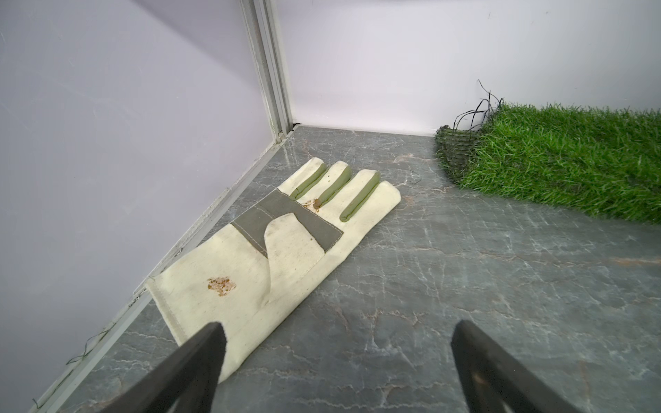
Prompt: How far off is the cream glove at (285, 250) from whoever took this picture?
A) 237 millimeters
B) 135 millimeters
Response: A

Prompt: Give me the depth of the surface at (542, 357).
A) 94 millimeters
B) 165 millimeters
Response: B

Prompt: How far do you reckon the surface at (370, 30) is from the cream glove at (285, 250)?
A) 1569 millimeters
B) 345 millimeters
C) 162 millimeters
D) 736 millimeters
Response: B

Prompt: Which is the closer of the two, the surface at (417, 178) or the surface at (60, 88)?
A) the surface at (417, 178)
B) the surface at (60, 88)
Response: B

